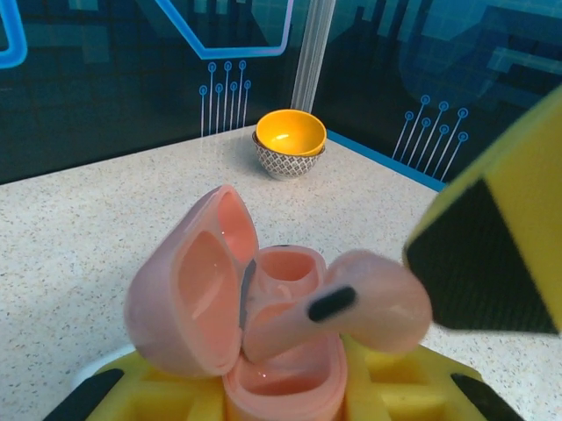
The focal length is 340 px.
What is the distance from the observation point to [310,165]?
53.5 cm

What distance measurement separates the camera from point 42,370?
0.263m

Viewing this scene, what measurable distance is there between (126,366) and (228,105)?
2.161 ft

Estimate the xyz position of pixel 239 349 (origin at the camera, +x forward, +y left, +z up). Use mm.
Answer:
(63, 8, -26)

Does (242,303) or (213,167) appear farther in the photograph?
(213,167)

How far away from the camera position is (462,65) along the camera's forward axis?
1.945 feet

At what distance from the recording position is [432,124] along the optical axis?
2.162 feet

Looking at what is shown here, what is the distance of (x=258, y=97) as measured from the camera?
730 millimetres

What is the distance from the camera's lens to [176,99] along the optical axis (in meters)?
0.584

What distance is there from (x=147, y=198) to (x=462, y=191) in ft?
1.508

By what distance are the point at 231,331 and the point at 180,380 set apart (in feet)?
0.042

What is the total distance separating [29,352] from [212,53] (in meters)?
0.510

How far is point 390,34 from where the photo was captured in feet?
2.148

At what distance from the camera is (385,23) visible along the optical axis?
653mm

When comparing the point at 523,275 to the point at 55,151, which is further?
the point at 55,151

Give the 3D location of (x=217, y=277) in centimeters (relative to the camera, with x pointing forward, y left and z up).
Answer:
(6.8, 1.3, -1.3)

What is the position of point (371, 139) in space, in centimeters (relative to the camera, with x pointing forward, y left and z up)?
(75.7, -20.0, 15.8)

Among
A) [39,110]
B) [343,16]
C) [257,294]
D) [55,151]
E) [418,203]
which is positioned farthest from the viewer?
[343,16]

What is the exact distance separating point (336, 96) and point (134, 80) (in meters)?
0.442

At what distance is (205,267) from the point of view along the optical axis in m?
0.066

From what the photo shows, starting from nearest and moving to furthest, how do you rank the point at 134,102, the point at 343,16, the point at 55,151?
the point at 55,151 < the point at 134,102 < the point at 343,16

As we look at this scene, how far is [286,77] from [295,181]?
31.5 centimetres

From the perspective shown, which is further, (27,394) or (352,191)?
(352,191)
